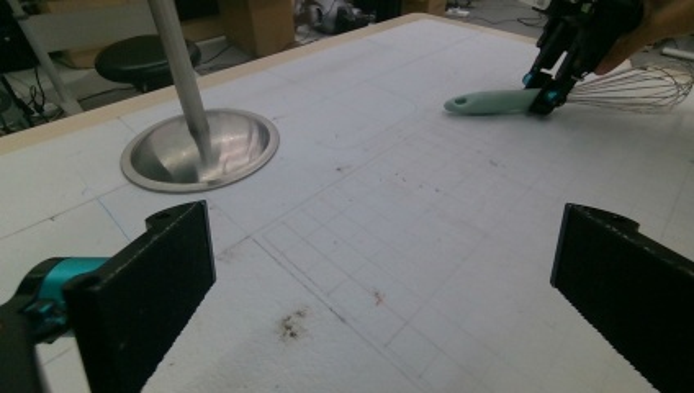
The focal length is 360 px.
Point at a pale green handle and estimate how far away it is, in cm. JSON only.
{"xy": [504, 102], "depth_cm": 40.2}
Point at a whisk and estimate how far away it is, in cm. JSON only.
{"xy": [644, 89], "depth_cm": 47.1}
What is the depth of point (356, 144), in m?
0.357
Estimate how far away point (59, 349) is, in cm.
19.1
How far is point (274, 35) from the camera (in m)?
2.195
